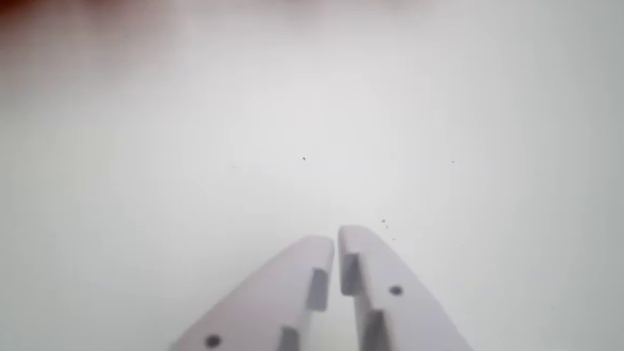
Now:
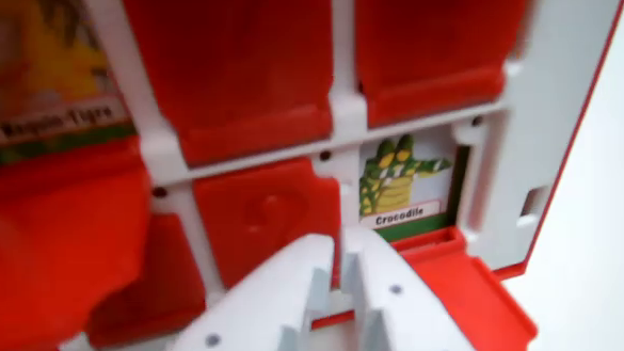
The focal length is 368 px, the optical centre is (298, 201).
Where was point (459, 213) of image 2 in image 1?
out of view
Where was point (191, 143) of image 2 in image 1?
out of view
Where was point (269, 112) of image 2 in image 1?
out of view
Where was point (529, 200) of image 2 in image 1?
out of view
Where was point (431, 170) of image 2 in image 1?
out of view
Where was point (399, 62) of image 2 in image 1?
out of view
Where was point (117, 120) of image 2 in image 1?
out of view
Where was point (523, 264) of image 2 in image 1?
out of view
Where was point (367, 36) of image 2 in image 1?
out of view
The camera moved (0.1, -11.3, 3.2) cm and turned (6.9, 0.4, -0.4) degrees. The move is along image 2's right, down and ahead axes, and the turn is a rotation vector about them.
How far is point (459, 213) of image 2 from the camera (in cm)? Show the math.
In image 1: out of view, so can't triangulate
Estimated depth ≈ 8.9 cm
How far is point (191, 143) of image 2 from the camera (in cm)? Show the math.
In image 1: out of view, so can't triangulate
Estimated depth ≈ 6.0 cm
